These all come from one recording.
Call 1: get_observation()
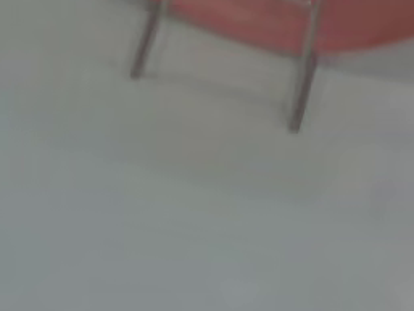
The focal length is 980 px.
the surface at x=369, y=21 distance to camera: 48.1 centimeters
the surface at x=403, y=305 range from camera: 46.2 centimeters
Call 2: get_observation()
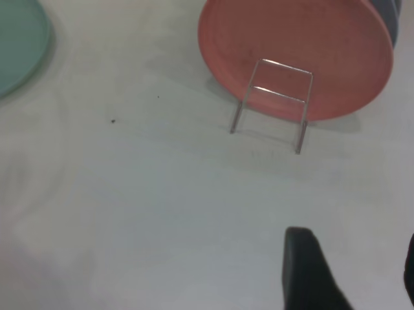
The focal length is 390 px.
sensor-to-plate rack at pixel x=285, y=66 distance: 45.5 centimeters
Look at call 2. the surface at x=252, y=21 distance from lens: 42.1 centimeters
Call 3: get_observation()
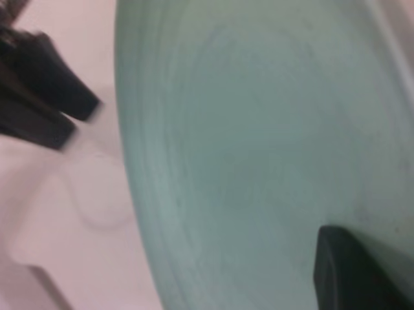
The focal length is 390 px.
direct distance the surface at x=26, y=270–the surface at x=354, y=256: 45.4 centimeters
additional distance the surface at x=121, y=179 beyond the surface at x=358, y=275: 35.1 centimeters
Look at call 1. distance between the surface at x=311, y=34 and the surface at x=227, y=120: 5.9 centimeters
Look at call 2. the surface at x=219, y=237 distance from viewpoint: 43.9 centimeters
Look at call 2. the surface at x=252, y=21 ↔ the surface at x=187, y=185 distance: 19.6 centimeters
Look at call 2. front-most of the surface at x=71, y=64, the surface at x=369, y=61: the surface at x=369, y=61
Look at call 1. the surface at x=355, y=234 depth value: 47.4 centimeters
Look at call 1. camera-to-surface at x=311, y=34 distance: 49.4 centimeters
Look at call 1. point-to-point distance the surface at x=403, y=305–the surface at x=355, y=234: 3.9 centimeters
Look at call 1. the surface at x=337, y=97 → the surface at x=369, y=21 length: 4.4 centimeters
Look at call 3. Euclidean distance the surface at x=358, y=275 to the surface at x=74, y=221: 41.1 centimeters
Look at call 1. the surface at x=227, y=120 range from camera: 49.3 centimeters
